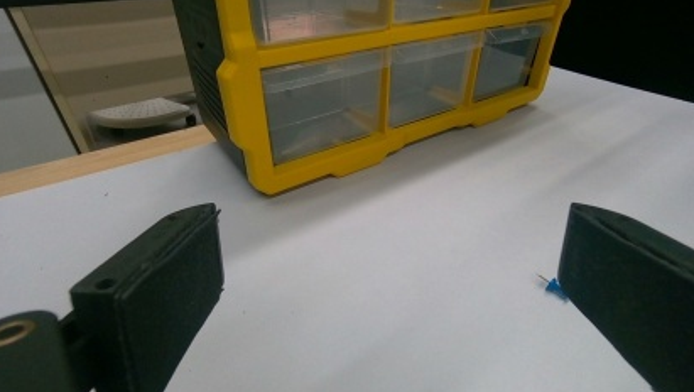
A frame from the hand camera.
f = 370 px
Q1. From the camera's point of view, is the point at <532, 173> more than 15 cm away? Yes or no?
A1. yes

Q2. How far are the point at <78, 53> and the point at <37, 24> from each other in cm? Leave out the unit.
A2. 10.3

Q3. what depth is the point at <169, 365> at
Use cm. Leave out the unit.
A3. 6.9

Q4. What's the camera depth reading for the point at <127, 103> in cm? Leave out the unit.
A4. 120.6

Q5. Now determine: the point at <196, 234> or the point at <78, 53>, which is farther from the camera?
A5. point at <78, 53>

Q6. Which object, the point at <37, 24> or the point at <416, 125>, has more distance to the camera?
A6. point at <37, 24>

